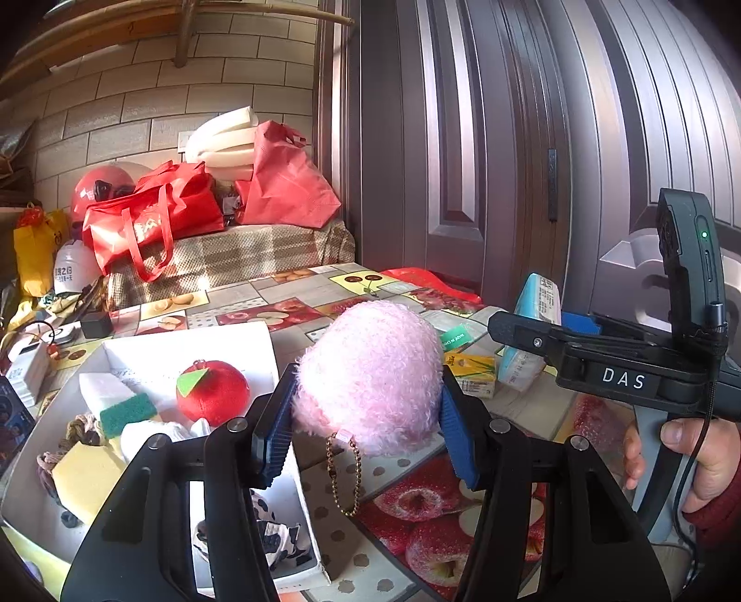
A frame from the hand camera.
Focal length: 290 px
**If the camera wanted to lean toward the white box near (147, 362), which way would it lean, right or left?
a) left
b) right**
a)

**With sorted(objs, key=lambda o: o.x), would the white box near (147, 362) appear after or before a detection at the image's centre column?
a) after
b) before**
b)

